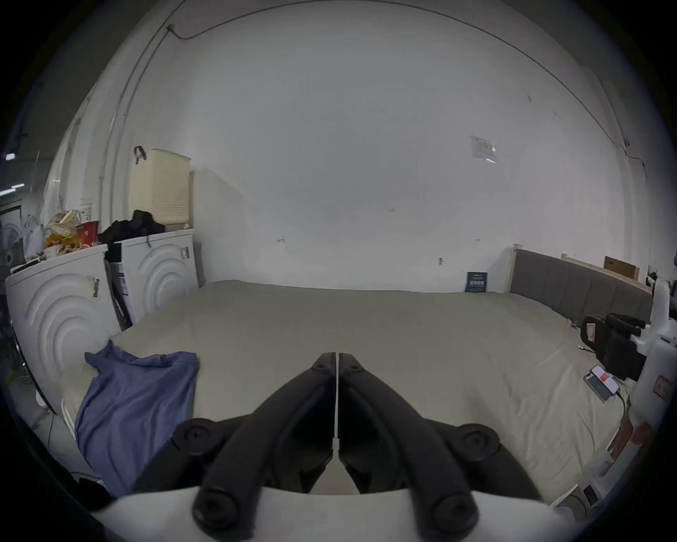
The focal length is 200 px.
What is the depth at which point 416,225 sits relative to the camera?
1100 millimetres

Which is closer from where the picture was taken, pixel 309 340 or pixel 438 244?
pixel 309 340

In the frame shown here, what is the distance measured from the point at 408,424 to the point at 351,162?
1202 millimetres

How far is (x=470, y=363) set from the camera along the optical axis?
18.16 inches

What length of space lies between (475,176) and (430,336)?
107.1cm

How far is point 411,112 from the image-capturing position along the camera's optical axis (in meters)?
0.930

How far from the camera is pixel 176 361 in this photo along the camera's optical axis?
14.83 inches

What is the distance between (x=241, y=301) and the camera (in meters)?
0.870

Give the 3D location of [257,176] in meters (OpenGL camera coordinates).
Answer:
(-0.505, 0.587, -1.081)

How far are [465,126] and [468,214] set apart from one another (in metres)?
0.617

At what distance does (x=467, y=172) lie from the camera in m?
0.998

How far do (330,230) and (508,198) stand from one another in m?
1.262

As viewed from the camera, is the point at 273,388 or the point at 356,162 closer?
the point at 273,388

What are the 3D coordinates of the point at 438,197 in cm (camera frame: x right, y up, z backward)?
(59.8, 44.6, -105.3)

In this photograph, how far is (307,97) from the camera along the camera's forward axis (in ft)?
3.084

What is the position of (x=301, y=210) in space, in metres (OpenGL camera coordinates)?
(-0.220, 0.362, -1.119)

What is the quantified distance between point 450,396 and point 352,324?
42.4 centimetres

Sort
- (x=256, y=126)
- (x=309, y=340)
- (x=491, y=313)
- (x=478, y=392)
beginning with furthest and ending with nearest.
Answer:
(x=256, y=126) > (x=491, y=313) > (x=309, y=340) > (x=478, y=392)

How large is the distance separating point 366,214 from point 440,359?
33.56 inches

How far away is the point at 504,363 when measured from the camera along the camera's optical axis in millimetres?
428

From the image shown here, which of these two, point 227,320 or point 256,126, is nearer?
point 227,320

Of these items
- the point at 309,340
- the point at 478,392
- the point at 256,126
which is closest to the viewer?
the point at 478,392

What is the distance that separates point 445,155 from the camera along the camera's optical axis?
98.5cm
